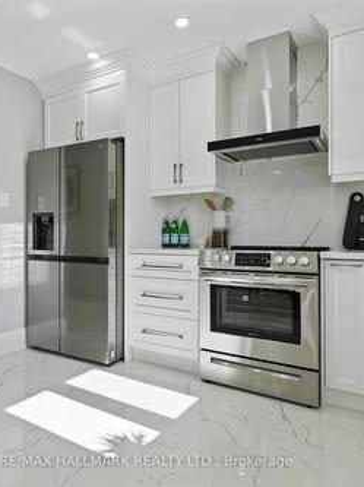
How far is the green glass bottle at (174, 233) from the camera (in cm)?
332.4
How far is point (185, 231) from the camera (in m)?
3.301
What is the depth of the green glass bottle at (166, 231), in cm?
335.2
